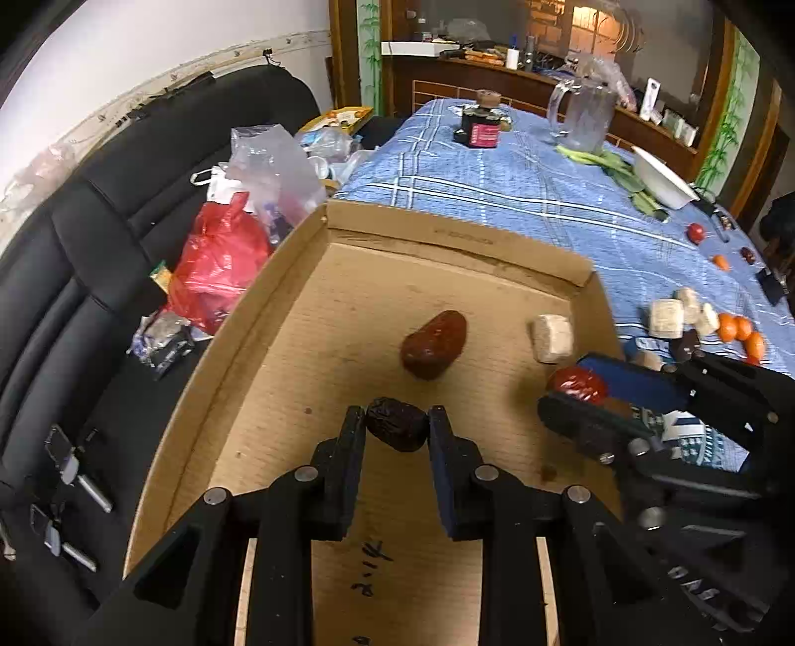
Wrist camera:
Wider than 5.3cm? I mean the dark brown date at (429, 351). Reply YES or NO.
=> NO
